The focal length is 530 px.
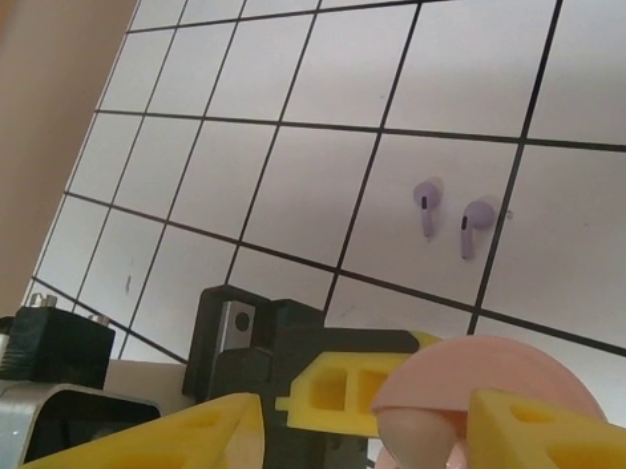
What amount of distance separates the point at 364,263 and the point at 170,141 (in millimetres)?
266

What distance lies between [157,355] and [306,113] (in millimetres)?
230

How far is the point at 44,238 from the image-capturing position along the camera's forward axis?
617 mm

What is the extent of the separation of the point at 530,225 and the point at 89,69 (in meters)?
0.588

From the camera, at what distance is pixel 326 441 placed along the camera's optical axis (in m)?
0.144

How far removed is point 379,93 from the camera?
366mm

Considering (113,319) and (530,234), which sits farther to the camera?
(113,319)

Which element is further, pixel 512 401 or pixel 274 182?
pixel 274 182

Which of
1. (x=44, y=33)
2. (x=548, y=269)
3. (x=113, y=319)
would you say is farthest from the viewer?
(x=44, y=33)

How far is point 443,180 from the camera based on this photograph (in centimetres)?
31.7

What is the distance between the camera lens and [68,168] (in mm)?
627

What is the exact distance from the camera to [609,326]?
0.240 meters

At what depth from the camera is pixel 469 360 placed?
10.4 centimetres

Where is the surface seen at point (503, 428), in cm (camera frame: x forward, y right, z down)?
(7.2, 2.7, 2.7)

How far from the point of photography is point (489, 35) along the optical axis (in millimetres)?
322

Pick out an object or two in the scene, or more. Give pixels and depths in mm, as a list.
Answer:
- earbud (427, 456): 102 mm
- case (500, 371): 100 mm

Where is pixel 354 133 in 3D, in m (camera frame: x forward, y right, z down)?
(0.371, 0.030, -0.072)
